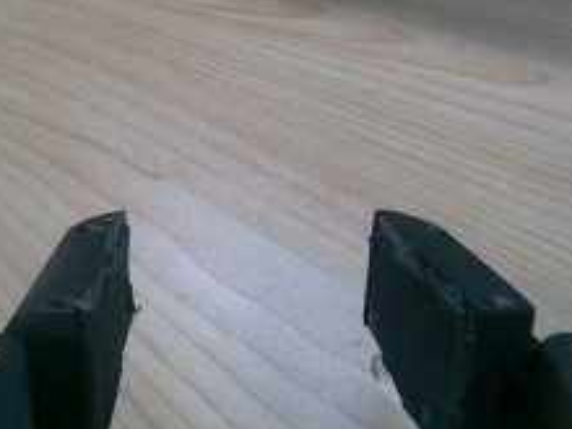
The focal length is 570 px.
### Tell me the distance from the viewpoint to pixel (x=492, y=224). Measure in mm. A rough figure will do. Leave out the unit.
166

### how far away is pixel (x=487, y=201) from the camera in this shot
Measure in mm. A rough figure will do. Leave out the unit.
170

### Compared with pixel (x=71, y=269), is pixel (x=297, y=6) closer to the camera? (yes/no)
No.

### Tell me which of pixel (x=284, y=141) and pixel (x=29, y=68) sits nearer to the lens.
pixel (x=284, y=141)

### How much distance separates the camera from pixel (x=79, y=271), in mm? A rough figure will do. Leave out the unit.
76

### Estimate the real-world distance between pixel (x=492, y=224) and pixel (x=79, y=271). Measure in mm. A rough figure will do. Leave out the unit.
124

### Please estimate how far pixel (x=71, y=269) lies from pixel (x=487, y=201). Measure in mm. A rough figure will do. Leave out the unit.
128

